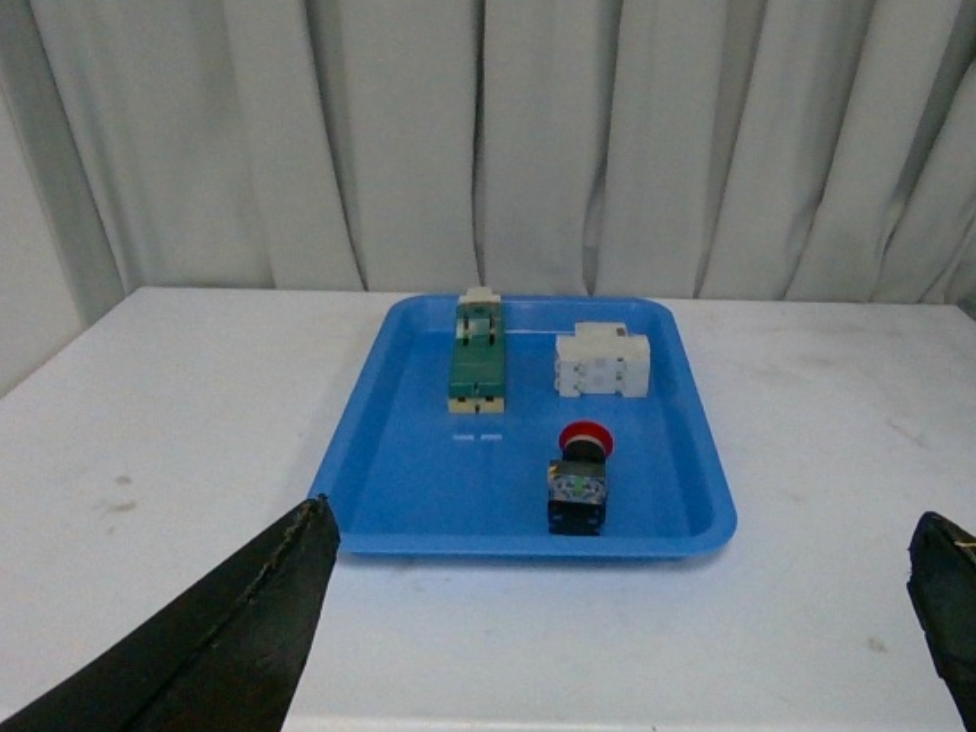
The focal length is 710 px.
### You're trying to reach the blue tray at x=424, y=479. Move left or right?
left

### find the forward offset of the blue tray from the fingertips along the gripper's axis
roughly 31 centimetres

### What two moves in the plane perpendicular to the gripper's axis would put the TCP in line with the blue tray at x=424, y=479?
left: 9 centimetres, then down: 25 centimetres

